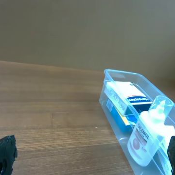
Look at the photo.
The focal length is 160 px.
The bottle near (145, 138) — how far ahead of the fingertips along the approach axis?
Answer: about 13 cm
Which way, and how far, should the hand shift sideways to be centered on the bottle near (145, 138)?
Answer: right 9 cm
